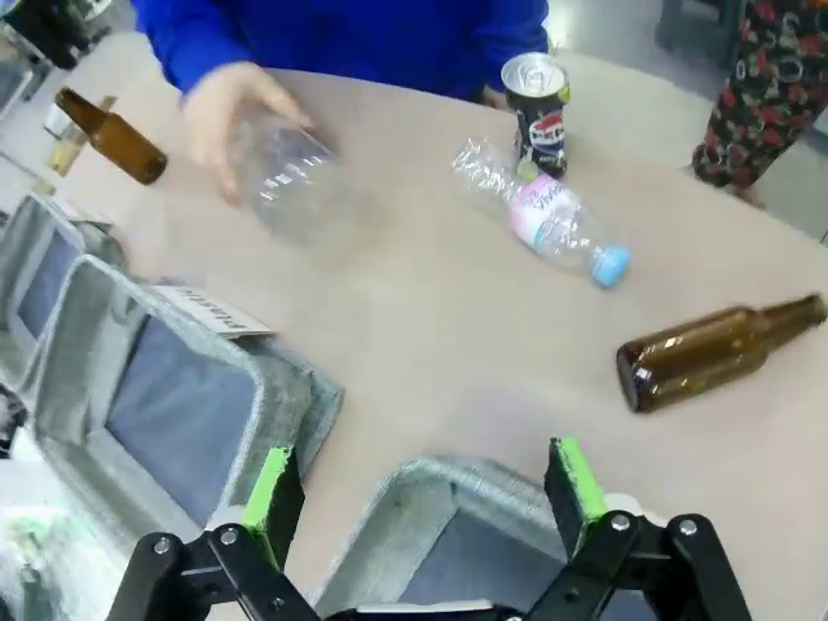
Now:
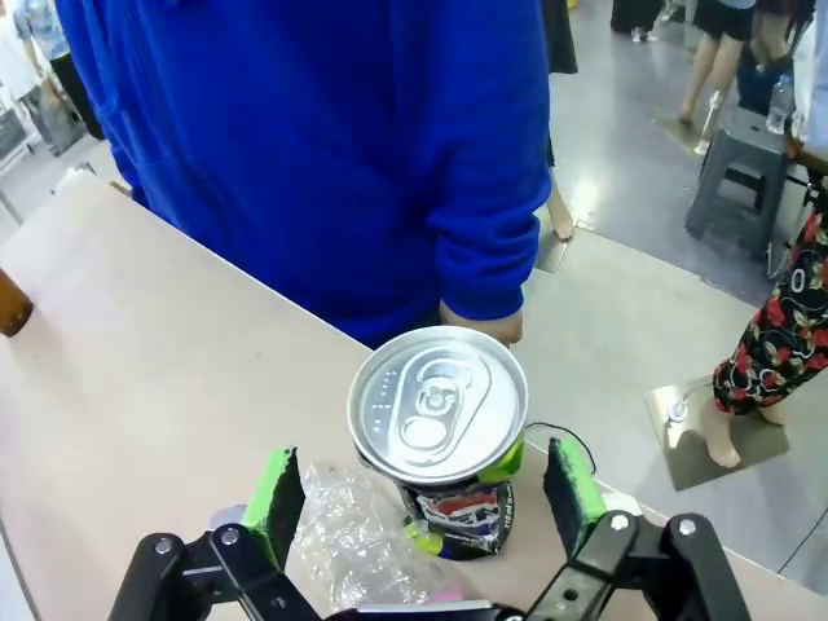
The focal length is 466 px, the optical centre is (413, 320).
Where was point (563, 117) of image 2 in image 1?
out of view
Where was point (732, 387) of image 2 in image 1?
[707, 163]
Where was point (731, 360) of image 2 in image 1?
[703, 141]
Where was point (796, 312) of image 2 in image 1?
[743, 94]
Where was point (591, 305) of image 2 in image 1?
[581, 112]
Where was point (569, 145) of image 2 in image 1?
out of view
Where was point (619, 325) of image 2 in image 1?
[607, 126]
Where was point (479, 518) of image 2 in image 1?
[558, 137]
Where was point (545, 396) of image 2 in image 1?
hidden
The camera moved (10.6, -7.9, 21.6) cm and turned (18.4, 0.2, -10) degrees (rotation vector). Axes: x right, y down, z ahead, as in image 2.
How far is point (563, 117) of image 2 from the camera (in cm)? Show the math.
In image 1: out of view, so can't triangulate
Estimated depth ≈ 204.5 cm
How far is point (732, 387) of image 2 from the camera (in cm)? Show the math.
In image 1: (707, 163)
Lens distortion: too large to triangulate
Estimated depth ≈ 80.0 cm
